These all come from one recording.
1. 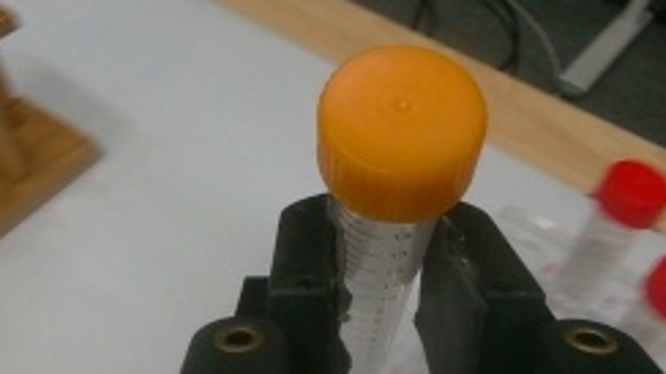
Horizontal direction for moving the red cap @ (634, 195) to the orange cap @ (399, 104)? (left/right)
left
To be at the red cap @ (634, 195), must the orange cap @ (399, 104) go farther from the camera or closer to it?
farther
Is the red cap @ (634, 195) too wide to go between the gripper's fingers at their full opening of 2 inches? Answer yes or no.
no
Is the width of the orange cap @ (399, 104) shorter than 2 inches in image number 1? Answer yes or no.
yes
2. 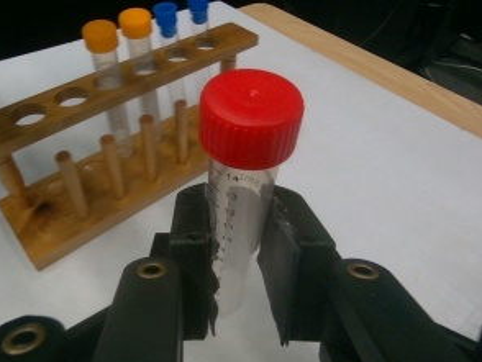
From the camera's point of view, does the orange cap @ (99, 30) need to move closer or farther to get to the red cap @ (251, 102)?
closer
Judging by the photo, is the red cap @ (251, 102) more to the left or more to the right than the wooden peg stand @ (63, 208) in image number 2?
right
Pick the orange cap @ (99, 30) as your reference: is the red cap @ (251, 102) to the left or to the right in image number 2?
right
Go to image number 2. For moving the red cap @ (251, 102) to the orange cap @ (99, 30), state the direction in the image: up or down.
up
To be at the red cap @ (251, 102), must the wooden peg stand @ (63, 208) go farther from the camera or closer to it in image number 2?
closer
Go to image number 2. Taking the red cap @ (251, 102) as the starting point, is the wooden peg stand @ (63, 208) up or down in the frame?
down
